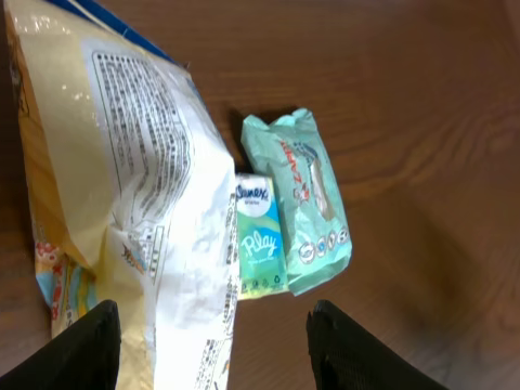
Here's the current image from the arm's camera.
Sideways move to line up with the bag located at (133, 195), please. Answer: That's 1.2 inches to the left.
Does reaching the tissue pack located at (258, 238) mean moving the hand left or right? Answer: Hmm, right.
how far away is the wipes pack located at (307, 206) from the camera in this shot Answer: Around 9.1 inches.
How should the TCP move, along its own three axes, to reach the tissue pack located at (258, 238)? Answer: Move the gripper 1.1 inches to the right, 1.6 inches down and 4.1 inches forward.
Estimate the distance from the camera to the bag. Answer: Looks like 5.4 inches.
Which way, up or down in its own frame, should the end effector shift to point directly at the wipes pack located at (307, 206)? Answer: To aim directly at the wipes pack located at (307, 206), the end effector must shift, in its own frame, down.
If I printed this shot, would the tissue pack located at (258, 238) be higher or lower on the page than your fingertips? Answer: The tissue pack located at (258, 238) is higher in the shot.
